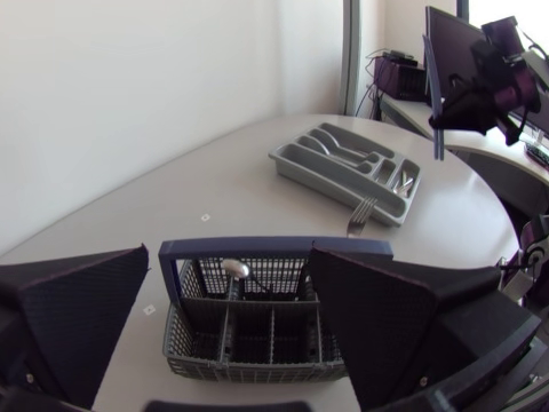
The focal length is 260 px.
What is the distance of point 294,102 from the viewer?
108.9 cm

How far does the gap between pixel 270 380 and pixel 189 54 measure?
75.2 cm

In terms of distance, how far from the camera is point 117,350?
29.8 cm

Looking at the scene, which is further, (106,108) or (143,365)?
(106,108)

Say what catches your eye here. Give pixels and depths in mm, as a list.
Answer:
- basket (249, 337): 332 mm

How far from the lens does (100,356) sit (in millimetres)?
56

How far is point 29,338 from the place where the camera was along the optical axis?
0.030m

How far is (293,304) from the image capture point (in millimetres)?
270

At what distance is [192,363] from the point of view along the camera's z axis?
215 millimetres

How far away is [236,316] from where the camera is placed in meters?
0.277

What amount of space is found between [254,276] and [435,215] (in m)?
0.485

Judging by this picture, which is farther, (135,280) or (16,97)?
(16,97)

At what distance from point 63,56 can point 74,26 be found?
0.074 m

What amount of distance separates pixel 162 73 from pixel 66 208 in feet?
1.462

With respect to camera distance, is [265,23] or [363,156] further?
[265,23]

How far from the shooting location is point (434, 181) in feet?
2.183

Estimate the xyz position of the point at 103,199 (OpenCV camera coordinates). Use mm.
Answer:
(-439, -10, 566)

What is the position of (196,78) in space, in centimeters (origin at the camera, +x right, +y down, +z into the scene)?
(-21.7, -37.1, 66.1)
